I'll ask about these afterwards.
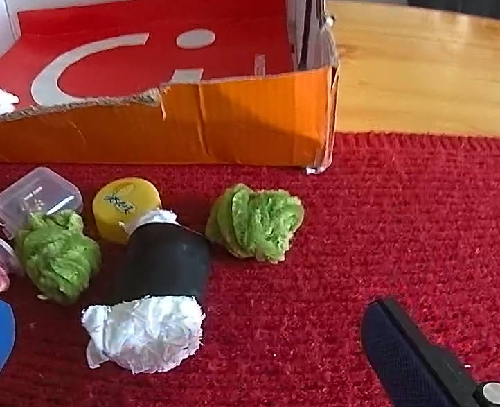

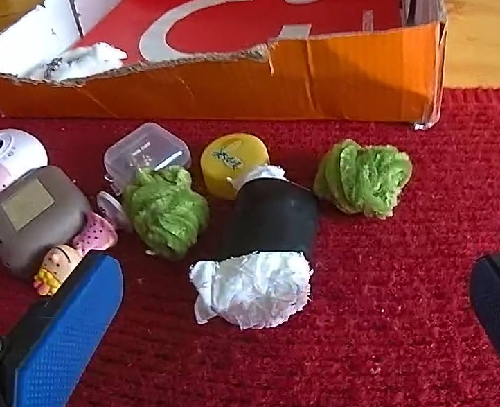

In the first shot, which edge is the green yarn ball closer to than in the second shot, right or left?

left

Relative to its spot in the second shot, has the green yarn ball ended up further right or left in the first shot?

left

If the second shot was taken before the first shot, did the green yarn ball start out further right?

yes

